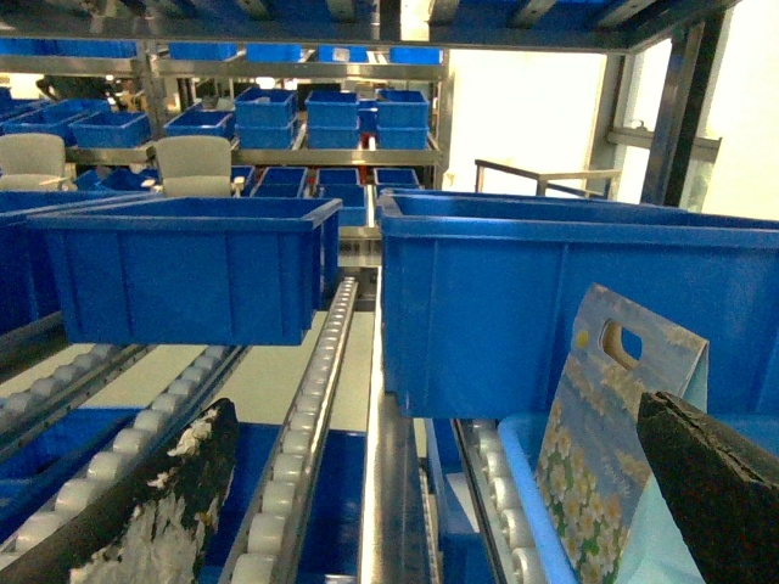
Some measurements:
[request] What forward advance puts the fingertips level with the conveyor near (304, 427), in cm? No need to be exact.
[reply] 26
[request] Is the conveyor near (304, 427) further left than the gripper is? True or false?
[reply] true
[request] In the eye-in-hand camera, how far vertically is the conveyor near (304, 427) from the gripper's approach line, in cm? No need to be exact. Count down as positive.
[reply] 27
